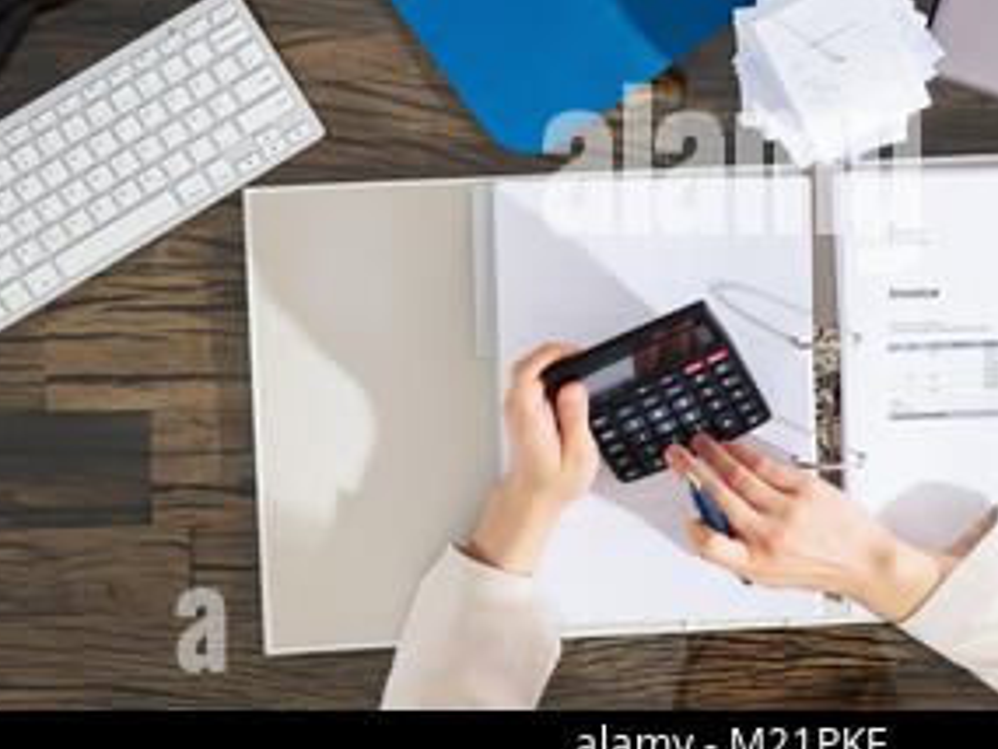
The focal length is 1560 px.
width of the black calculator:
9.0 centimeters.
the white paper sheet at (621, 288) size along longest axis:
29.0 centimeters.
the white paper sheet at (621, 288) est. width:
20.3 centimeters.
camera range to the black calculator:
97.6 centimeters.
